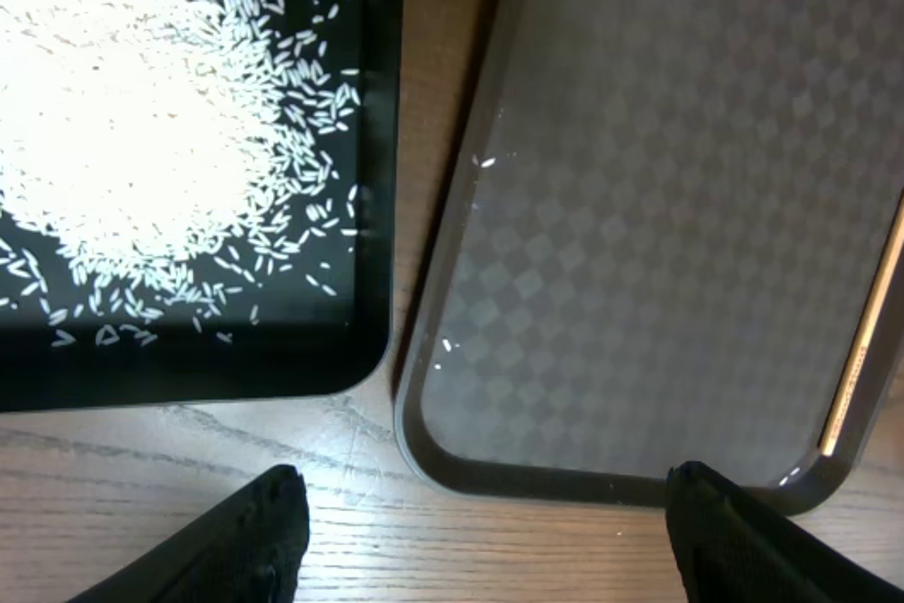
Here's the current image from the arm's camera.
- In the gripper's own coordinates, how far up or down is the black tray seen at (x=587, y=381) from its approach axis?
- Down 3.8 in.
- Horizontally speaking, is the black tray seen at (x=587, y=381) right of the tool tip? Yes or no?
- Yes.
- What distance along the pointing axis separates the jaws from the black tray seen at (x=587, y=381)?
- 6.7 in.
